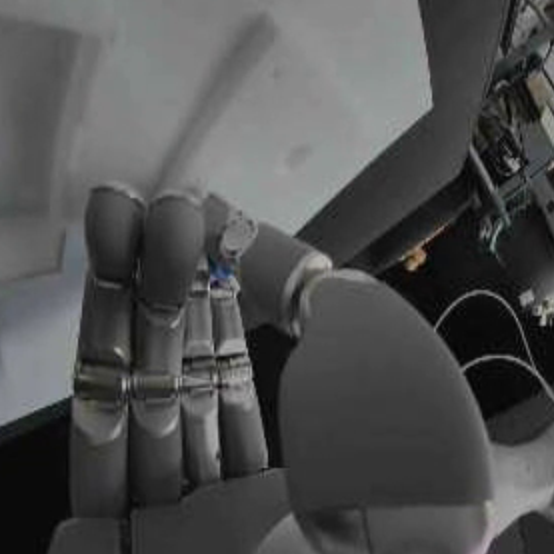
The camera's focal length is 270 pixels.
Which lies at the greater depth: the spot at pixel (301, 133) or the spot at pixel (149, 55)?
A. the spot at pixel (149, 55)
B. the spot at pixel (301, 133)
B. the spot at pixel (301, 133)
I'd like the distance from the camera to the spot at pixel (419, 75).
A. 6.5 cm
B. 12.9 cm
B. 12.9 cm
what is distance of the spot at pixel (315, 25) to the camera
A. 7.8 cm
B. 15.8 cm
A. 7.8 cm
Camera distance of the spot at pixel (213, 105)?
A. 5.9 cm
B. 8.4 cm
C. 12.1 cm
B. 8.4 cm
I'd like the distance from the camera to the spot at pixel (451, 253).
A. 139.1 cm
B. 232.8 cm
B. 232.8 cm
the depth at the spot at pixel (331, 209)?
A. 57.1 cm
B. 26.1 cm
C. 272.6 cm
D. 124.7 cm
B. 26.1 cm
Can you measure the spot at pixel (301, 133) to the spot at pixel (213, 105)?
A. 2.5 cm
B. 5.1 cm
B. 5.1 cm
